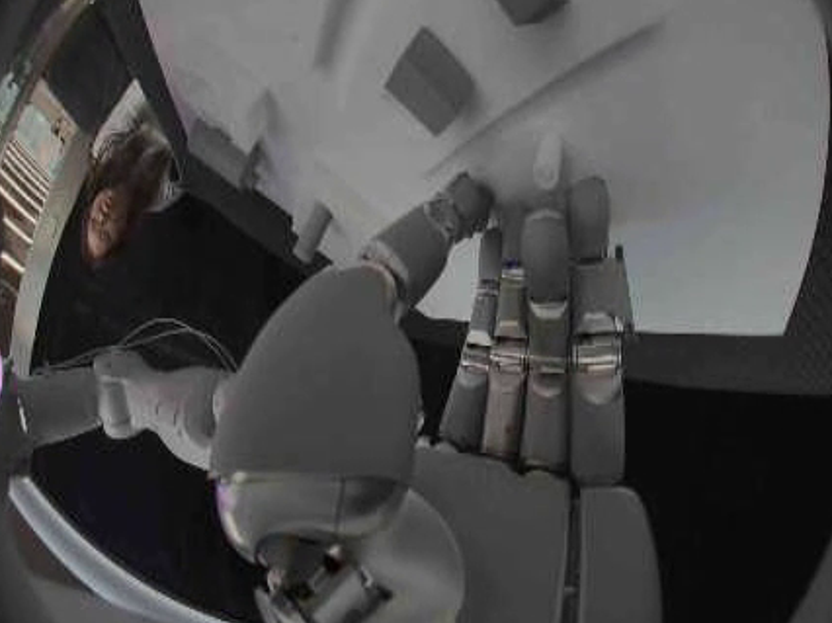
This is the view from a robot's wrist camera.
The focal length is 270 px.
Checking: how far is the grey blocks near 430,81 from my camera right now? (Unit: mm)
The camera is 64 millimeters from the grey blocks near 430,81.

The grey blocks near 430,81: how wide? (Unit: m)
0.022 meters, roughly.

